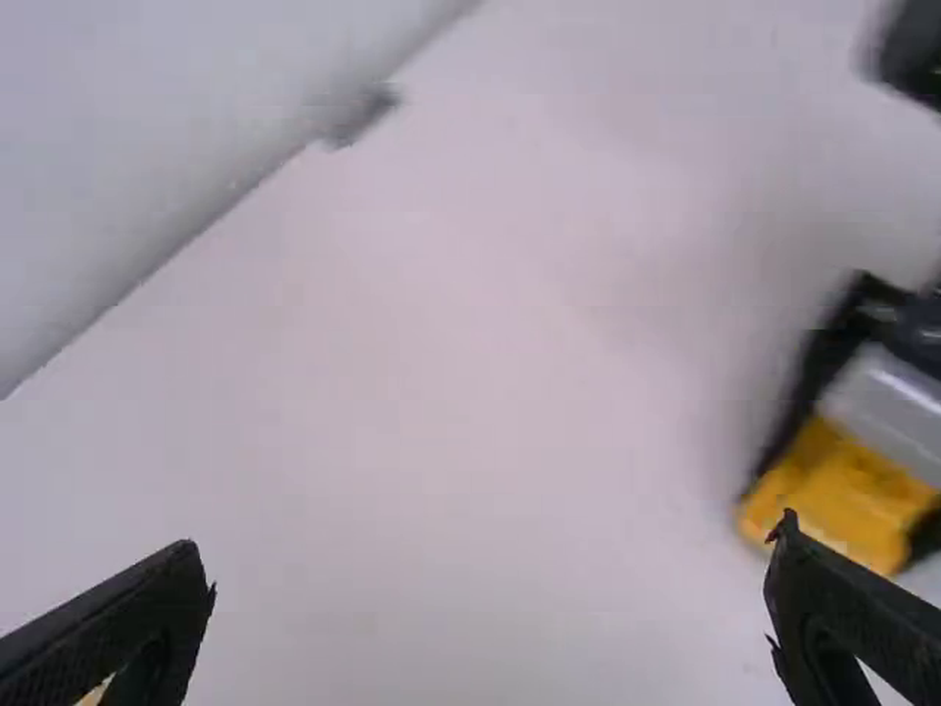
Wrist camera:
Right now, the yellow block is 20.7cm from the gripper tips.
